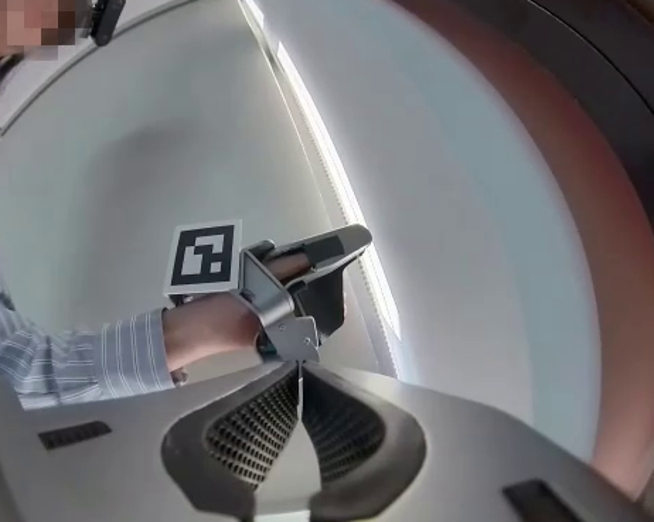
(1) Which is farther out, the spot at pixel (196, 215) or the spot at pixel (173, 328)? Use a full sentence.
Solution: From the camera's viewpoint, the farther of the spot at pixel (196, 215) and the spot at pixel (173, 328) is the spot at pixel (196, 215).
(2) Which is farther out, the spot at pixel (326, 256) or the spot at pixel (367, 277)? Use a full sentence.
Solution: From the camera's viewpoint, the farther of the spot at pixel (326, 256) and the spot at pixel (367, 277) is the spot at pixel (367, 277).
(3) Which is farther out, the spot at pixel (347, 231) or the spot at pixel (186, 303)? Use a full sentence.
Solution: From the camera's viewpoint, the farther of the spot at pixel (347, 231) and the spot at pixel (186, 303) is the spot at pixel (347, 231).
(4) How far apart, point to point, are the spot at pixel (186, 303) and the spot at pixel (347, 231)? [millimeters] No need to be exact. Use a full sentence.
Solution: The distance separating the spot at pixel (186, 303) and the spot at pixel (347, 231) is roughly 164 mm.
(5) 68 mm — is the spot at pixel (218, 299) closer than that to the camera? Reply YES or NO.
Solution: NO.
